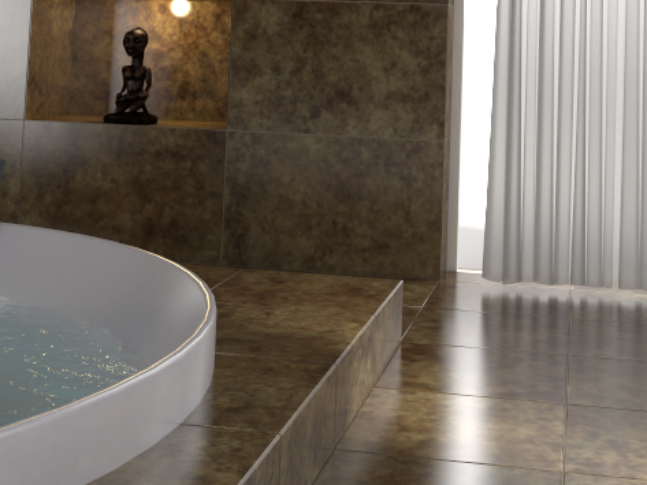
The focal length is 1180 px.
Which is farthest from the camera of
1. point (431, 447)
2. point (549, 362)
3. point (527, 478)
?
point (549, 362)

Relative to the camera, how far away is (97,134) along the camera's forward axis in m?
3.31

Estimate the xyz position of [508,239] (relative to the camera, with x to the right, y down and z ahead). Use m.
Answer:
(0.46, -0.01, 3.04)

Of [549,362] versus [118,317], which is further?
[549,362]

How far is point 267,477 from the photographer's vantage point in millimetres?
1482

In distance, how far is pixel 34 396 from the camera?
1786 millimetres

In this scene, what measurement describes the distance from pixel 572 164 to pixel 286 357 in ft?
4.55

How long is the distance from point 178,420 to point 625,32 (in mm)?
1810

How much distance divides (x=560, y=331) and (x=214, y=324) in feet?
3.68

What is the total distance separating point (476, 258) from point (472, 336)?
1.10 m

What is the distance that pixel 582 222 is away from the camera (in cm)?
300

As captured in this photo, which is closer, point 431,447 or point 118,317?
point 431,447

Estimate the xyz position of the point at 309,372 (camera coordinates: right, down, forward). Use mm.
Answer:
(-18, 178, 1803)

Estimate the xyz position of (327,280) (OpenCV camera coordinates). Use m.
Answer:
(0.01, 0.07, 2.47)

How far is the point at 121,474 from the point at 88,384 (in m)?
0.48

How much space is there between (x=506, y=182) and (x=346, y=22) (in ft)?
1.94

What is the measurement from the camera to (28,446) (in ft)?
4.16

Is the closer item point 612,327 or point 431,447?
point 431,447

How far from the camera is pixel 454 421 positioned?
79.5 inches

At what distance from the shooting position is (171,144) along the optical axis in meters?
3.27

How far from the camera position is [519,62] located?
2.98 meters

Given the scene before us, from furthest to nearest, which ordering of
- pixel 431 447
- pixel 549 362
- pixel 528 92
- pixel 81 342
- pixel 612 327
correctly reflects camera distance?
1. pixel 528 92
2. pixel 612 327
3. pixel 549 362
4. pixel 81 342
5. pixel 431 447

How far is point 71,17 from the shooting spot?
356 cm
